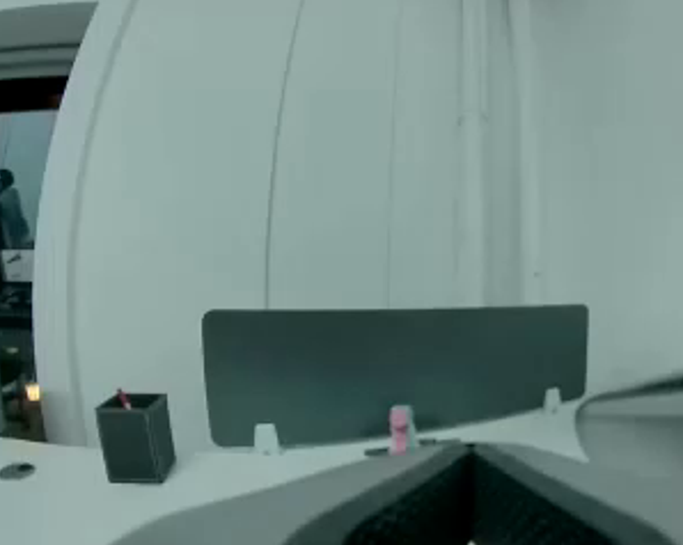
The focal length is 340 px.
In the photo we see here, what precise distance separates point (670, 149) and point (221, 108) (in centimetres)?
114.6

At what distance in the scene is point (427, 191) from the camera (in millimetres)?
927

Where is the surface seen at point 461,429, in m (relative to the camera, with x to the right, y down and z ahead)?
(0.226, 0.320, 0.628)

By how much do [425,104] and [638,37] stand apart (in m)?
0.69

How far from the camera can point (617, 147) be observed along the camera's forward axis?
2.424ft

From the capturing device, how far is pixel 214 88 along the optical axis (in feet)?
2.72

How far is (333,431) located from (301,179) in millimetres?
579

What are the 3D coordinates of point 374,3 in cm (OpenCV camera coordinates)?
(5.1, -83.0, 92.3)

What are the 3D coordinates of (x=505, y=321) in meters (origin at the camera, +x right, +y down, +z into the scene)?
(0.322, 0.102, 0.632)

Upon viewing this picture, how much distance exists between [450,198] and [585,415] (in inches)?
36.26

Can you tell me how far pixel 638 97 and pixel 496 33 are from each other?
1.914ft

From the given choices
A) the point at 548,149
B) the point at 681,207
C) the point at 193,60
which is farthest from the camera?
the point at 548,149

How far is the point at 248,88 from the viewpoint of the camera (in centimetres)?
84.6

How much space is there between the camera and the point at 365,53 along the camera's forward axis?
2.991 ft

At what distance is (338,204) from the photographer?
0.88 m

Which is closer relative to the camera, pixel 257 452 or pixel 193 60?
pixel 257 452

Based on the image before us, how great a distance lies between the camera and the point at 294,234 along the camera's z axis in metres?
0.85

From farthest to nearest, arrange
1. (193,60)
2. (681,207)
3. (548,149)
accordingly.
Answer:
1. (548,149)
2. (193,60)
3. (681,207)

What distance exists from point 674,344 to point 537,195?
592 mm

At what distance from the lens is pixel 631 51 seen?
671 mm

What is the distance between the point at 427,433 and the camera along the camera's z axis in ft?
2.01

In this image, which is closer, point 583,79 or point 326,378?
point 326,378
